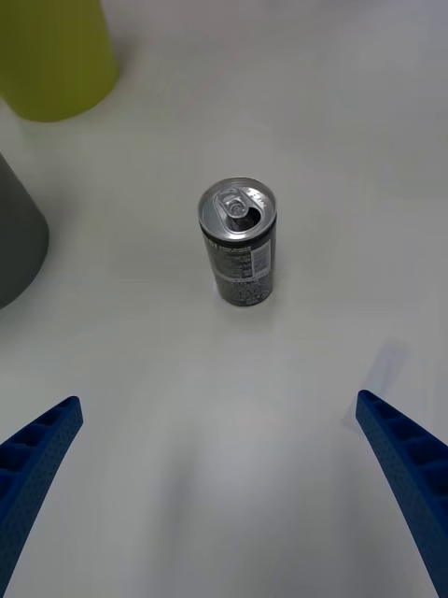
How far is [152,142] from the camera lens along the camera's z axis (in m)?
0.426

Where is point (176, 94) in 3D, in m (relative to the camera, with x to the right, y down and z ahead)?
(-0.058, -0.259, 0.458)

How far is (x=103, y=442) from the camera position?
29.0 centimetres

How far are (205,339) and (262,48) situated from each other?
1.327 ft

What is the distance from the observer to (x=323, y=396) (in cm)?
28.6

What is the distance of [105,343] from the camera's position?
0.326m

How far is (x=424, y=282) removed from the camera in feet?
1.034

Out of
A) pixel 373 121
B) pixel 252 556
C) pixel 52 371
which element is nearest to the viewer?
pixel 252 556

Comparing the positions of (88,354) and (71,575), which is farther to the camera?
(88,354)

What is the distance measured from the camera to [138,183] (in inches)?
15.81

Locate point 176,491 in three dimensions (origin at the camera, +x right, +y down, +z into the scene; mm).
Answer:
(-34, 141, 270)

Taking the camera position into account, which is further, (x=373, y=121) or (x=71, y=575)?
(x=373, y=121)

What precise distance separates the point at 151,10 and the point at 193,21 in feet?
0.258

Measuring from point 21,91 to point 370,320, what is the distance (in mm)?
459

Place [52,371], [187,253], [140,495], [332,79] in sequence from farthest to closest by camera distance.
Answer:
[332,79] > [187,253] > [52,371] > [140,495]

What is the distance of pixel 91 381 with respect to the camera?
31.3 centimetres

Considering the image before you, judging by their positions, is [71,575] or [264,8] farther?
[264,8]

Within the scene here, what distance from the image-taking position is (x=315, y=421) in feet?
0.916

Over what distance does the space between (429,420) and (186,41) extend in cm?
54.5

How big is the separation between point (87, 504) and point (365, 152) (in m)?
0.413

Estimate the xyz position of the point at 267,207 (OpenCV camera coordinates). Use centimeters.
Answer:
(2.9, -6.1, 23.9)

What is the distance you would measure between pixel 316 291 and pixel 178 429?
16.4 centimetres

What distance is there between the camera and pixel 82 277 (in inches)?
14.11
